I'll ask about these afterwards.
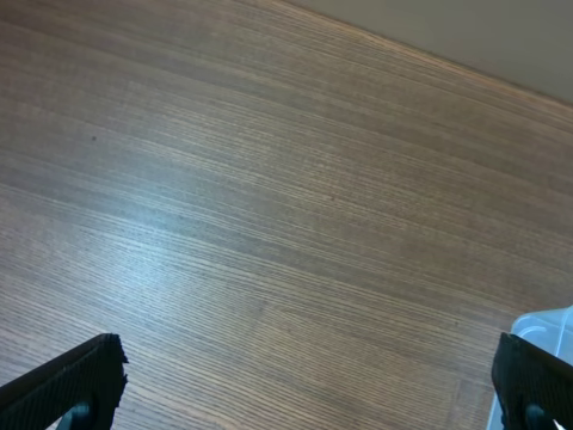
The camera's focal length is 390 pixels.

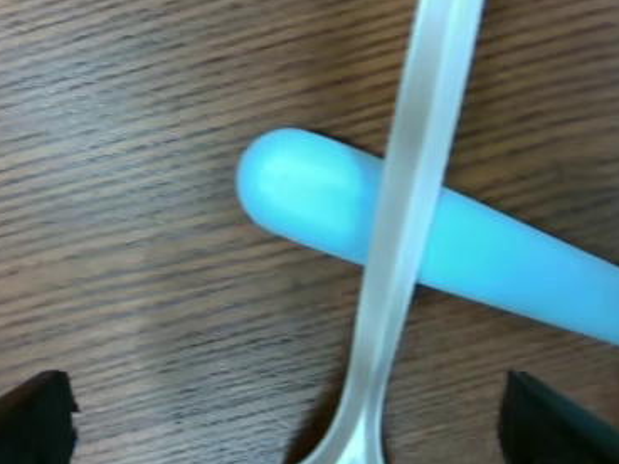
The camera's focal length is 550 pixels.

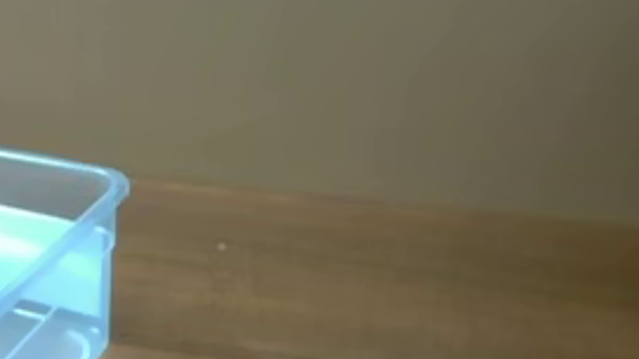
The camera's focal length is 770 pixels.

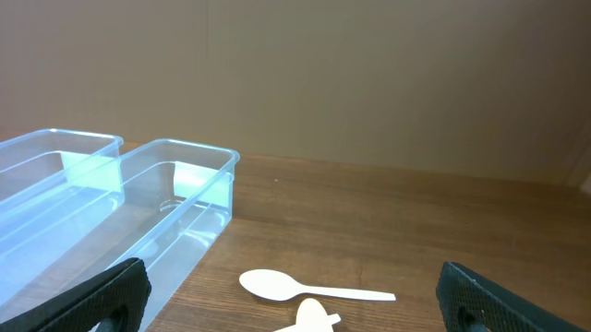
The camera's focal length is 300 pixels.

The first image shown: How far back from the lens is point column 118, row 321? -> 30.7 cm
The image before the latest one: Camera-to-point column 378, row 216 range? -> 61.3 cm
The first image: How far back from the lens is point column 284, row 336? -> 30.4 cm
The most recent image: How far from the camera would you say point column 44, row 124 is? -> 65.3 cm
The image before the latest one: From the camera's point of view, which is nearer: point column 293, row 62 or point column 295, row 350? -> Point column 295, row 350
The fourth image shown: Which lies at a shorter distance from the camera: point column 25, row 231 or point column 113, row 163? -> Point column 25, row 231
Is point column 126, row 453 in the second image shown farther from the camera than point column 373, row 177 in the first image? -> No
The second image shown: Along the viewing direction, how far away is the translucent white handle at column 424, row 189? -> 10.6 cm
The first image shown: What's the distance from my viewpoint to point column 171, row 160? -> 34.7 cm
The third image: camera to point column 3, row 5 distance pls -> 57.6 cm
